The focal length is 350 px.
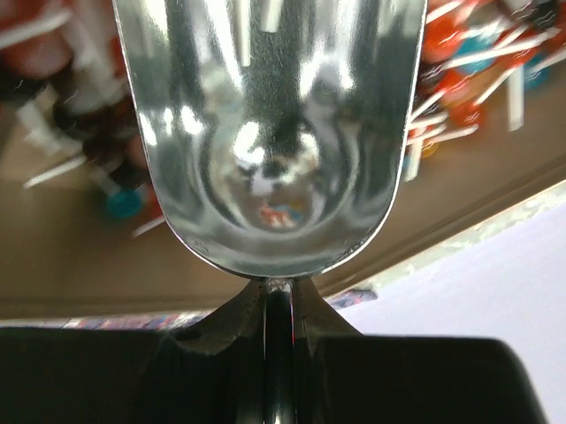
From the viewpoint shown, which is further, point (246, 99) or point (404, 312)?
point (404, 312)

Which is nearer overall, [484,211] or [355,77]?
[355,77]

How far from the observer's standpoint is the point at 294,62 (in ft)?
0.30

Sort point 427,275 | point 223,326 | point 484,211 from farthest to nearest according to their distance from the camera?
point 427,275, point 484,211, point 223,326

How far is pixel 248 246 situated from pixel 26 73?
0.08 meters

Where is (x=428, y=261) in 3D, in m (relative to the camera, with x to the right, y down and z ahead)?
(0.184, 0.067, 0.460)

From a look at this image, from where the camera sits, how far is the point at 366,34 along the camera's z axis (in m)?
0.09

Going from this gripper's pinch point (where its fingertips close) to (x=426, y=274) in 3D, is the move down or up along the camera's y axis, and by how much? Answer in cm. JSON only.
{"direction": "down", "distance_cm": 8.1}

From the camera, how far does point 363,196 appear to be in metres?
0.10

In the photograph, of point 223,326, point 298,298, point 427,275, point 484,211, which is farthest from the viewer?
point 427,275

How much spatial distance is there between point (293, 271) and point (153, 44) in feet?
0.24

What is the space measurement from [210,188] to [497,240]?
0.49m

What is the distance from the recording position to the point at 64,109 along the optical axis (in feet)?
0.37

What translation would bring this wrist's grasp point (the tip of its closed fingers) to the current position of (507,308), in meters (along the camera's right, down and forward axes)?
(0.294, 0.113, 0.309)

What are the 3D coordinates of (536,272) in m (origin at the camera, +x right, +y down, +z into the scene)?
(0.317, 0.080, 0.443)

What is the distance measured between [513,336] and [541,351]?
0.105 feet

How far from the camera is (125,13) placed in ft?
0.28

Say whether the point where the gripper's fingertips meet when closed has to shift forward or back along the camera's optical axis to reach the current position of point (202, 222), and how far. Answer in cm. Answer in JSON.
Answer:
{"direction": "back", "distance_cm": 4.6}

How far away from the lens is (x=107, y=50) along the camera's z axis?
0.10 metres

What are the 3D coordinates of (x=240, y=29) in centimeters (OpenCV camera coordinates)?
(-1.2, -4.5, 8.6)

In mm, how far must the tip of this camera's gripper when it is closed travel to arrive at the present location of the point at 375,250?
63

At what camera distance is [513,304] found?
0.46 metres

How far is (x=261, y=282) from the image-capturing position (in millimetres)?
101

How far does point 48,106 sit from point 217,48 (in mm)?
62

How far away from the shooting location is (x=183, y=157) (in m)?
0.10

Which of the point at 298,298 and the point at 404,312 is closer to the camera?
the point at 298,298
